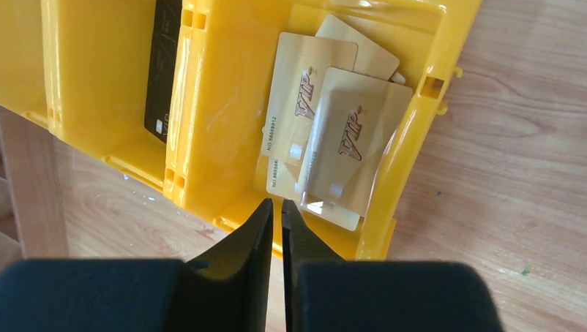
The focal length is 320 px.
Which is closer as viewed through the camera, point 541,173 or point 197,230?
point 541,173

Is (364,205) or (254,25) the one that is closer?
(254,25)

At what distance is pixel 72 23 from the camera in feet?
0.670

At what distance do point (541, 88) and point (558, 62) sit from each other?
0.013 m

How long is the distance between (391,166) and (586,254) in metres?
0.136

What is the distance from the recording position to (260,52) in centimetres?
19.3

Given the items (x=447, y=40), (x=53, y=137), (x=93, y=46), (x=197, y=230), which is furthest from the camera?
(x=53, y=137)

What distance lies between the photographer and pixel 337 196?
0.213m

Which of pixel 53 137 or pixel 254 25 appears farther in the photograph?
pixel 53 137

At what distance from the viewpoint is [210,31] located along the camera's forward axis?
15.2 cm

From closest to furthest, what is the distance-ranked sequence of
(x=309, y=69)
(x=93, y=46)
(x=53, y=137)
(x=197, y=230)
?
(x=309, y=69)
(x=93, y=46)
(x=197, y=230)
(x=53, y=137)

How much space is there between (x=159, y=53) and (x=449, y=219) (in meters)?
0.250

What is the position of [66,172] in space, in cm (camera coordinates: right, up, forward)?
(-28.2, -0.9, 38.5)

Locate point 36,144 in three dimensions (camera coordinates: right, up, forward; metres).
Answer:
(-0.304, 0.026, 0.366)

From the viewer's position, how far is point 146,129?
0.930 ft

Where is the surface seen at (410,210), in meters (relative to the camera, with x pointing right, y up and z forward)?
(0.077, -0.029, 0.208)

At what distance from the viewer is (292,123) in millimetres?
215

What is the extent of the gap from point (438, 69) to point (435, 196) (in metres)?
0.108

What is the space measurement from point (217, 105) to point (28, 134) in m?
0.318

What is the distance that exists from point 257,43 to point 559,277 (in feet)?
0.728

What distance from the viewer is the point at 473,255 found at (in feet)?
0.649

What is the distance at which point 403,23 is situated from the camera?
0.176 m

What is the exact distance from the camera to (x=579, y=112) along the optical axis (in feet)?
0.521
